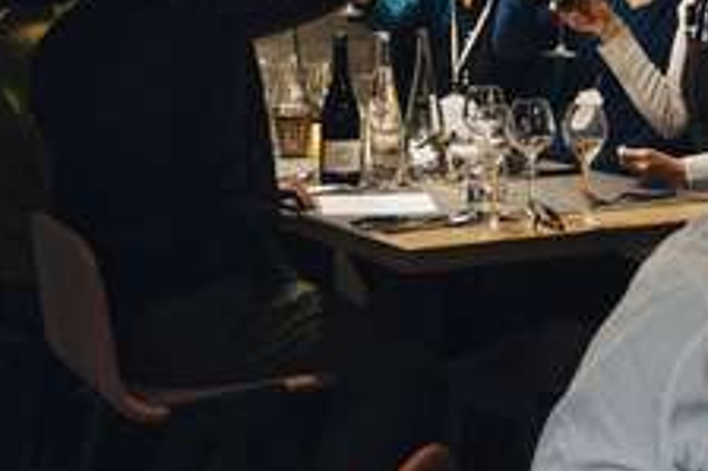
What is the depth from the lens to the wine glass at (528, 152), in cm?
385.0
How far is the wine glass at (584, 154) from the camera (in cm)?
389.0
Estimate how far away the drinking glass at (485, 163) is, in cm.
392.6
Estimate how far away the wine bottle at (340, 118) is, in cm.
458.6
